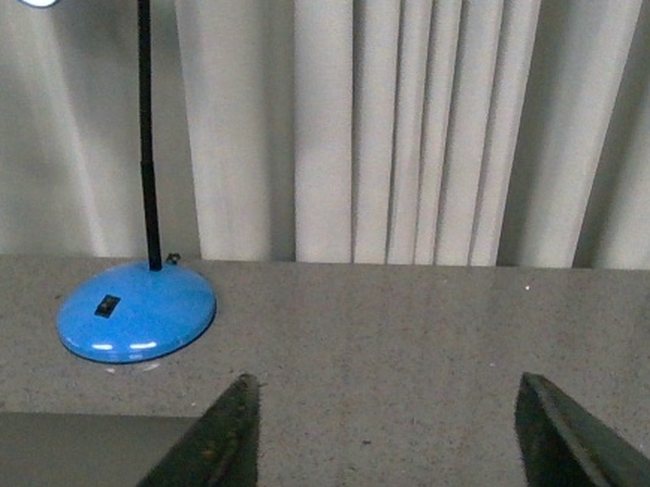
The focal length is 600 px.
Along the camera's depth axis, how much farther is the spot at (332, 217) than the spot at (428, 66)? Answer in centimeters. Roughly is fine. 8
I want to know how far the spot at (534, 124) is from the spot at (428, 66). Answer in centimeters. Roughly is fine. 13
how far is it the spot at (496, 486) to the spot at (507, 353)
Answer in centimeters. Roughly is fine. 14
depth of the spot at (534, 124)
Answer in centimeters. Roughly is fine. 57
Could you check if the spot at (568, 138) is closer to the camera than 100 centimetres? yes
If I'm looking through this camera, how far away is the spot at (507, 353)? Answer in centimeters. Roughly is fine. 50
